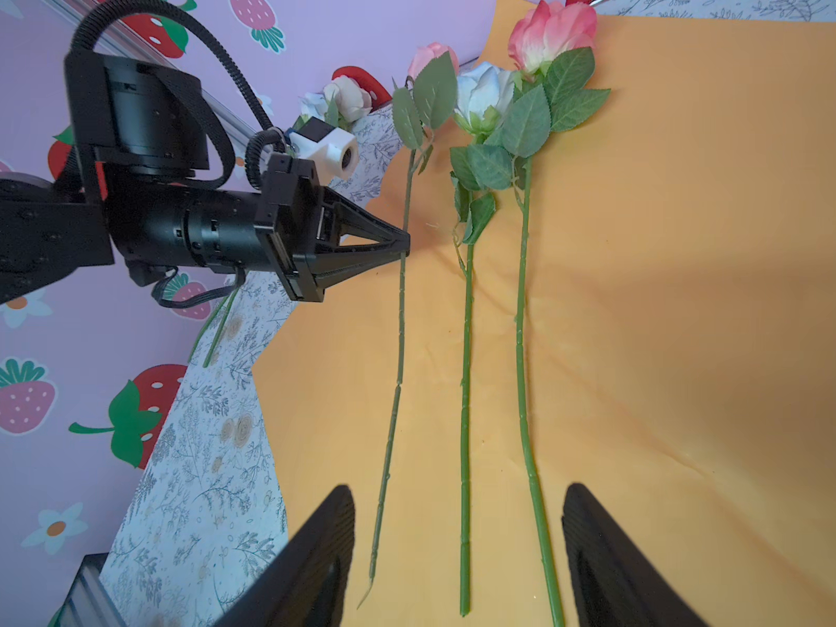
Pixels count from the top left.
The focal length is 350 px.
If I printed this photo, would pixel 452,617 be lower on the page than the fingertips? Yes.
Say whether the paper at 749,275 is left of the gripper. No
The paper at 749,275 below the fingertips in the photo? No.
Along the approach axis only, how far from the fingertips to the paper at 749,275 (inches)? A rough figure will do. 5 in or so.
